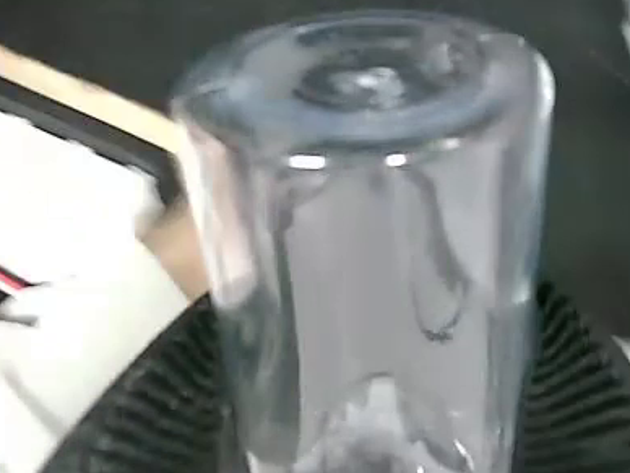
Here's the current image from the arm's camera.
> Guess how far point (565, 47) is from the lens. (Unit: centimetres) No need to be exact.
14 cm
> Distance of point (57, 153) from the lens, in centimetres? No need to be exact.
18 cm
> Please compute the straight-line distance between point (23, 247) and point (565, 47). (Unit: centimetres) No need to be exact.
13 cm
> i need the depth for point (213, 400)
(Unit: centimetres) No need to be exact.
10 cm
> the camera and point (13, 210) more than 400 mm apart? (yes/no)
No
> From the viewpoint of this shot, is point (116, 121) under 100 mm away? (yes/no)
No
